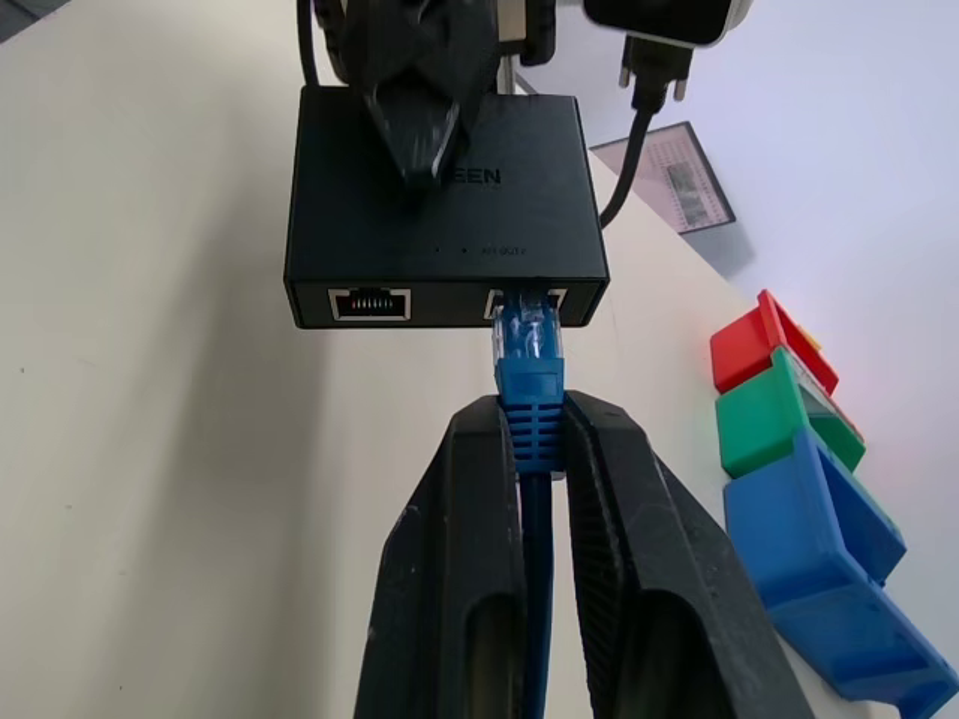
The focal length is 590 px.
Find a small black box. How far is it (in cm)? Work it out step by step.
Pixel: (381, 255)
Edge pixels: (291, 207), (595, 207)
Size in the image = 595 - 291 = 304 px
True size ≈ 6.1 cm
Depth = focal length * true size / size in the image = 590 * 6.1 / 304 = 11.8 cm
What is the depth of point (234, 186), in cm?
26.4
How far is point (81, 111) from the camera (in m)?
0.23
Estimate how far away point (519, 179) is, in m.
0.12
